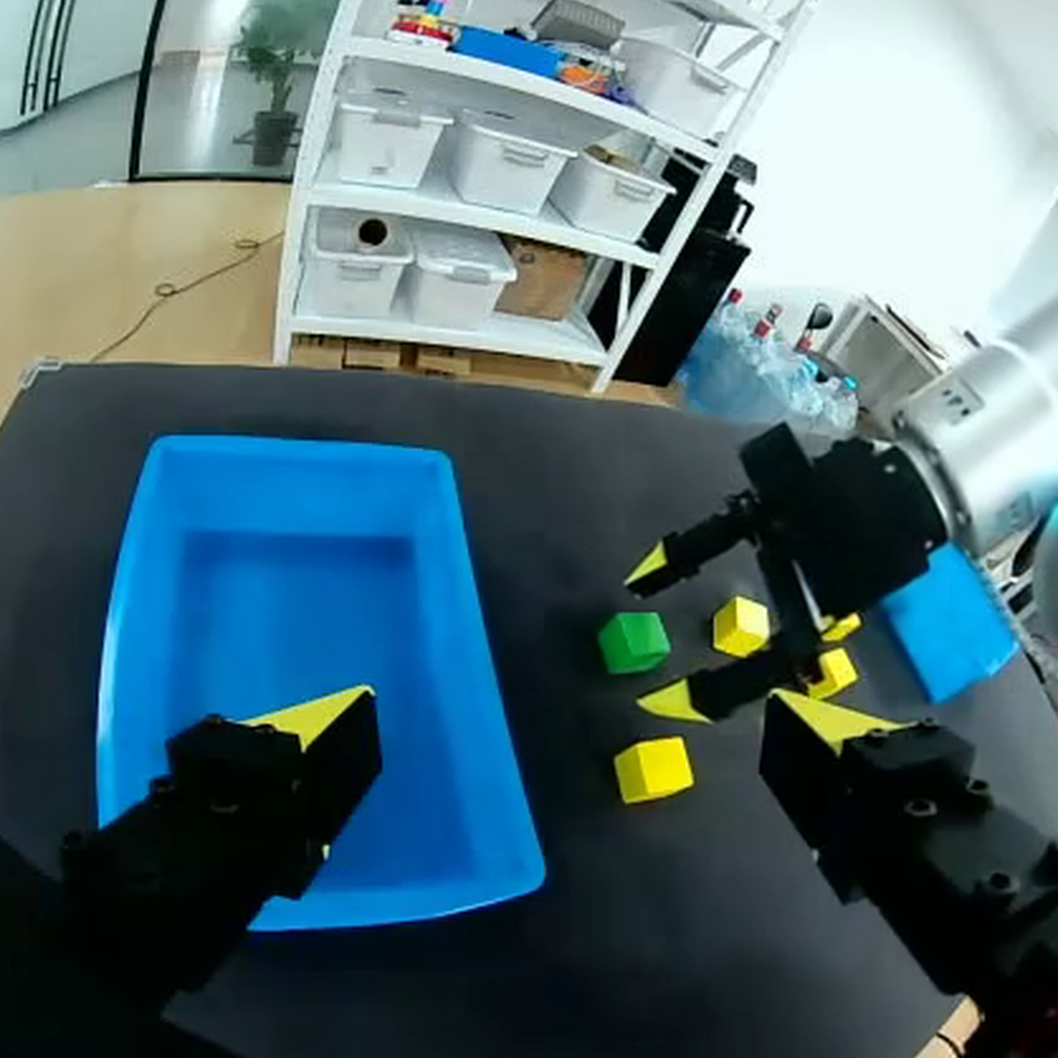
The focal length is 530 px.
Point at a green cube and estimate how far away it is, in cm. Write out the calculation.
Pixel: (631, 641)
Edge pixels: (601, 652), (663, 632)
Apparent size = sqrt((663 - 601)^2 + (652 - 632)^2) = 65 px
Real size ≈ 4.1 cm
Depth = focal length * real size / apparent size = 530 * 4.1 / 65 = 33.4 cm
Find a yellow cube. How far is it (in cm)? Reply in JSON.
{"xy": [654, 770], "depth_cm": 25.7}
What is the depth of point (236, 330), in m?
1.365
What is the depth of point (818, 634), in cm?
23.7
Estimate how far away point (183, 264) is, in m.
1.456
